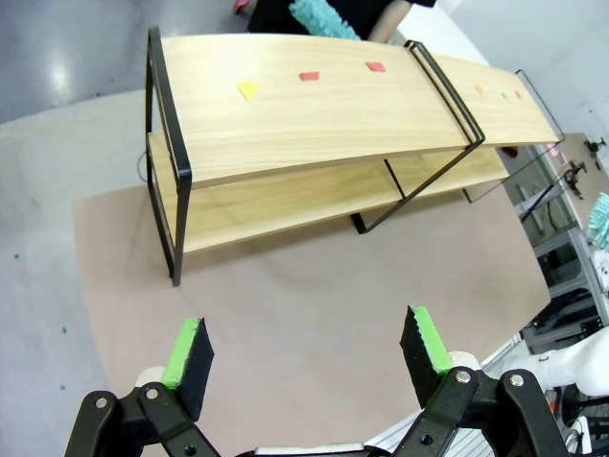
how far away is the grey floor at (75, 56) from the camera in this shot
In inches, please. 59.5 inches
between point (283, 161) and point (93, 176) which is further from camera point (93, 176)
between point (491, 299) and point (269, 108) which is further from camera point (491, 299)
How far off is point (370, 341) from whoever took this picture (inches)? 26.0 inches
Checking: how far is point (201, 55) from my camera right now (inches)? 13.5 inches
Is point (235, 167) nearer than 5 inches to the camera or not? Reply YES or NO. NO
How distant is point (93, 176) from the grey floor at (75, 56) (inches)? 33.3 inches
